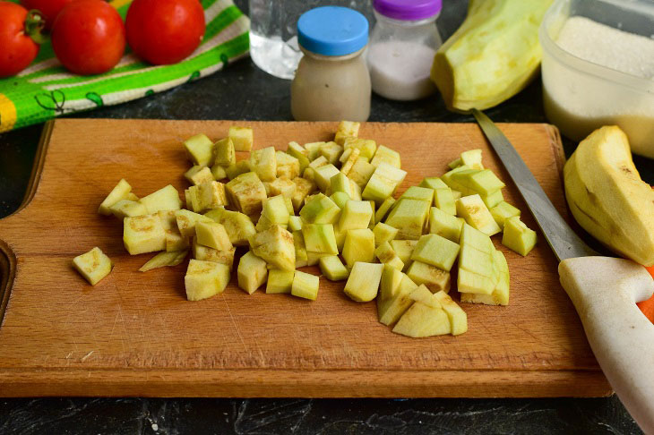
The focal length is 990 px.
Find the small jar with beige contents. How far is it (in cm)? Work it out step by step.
Location: (331, 66)
Edge pixels: (329, 120), (334, 6)
Apparent size = √((334 − 329)² + (120 − 6)²) = 114 px
Actual size ≈ 7.2 cm
Depth = focal length × actual size / apparent size = 990 × 7.2 / 114 = 62.5 cm
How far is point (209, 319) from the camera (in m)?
0.522
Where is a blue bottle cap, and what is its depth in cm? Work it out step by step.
Location: (332, 30)
Edge pixels: (297, 29), (367, 31)
Apparent size = √((367 − 297)² + (31 − 29)²) = 70 px
Actual size ≈ 4.3 cm
Depth = focal length × actual size / apparent size = 990 × 4.3 / 70 = 60.8 cm
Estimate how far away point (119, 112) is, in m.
0.689
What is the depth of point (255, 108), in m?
0.700
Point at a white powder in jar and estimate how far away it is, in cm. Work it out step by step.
Location: (401, 70)
Edge pixels: (368, 58), (434, 86)
Apparent size = √((434 − 368)² + (86 − 58)²) = 72 px
Actual size ≈ 5.0 cm
Depth = focal length × actual size / apparent size = 990 × 5.0 / 72 = 68.8 cm
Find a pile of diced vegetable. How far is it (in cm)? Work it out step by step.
Location: (328, 228)
Edge pixels: (102, 207), (532, 246)
Apparent size = √((532 − 102)² + (246 − 207)²) = 432 px
Actual size ≈ 24.0 cm
Depth = focal length × actual size / apparent size = 990 × 24.0 / 432 = 55.0 cm
